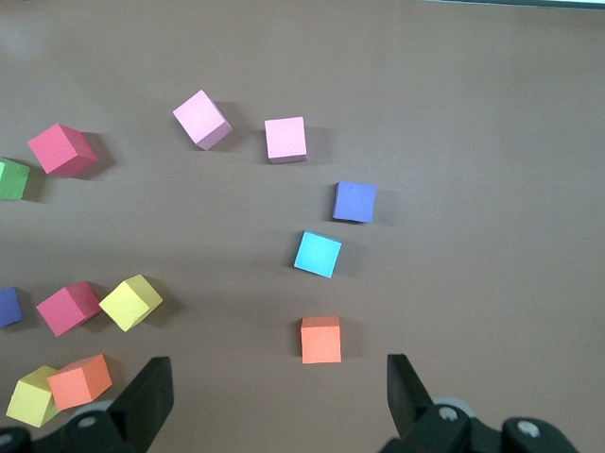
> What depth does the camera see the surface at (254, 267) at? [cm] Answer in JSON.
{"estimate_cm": 64.0}
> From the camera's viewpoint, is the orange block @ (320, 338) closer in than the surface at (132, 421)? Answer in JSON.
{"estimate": false}
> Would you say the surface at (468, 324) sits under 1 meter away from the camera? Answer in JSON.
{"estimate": true}
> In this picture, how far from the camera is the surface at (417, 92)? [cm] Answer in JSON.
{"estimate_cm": 62.0}
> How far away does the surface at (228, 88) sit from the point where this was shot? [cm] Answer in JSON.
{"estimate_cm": 62.8}
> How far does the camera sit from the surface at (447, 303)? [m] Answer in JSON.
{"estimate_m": 0.633}
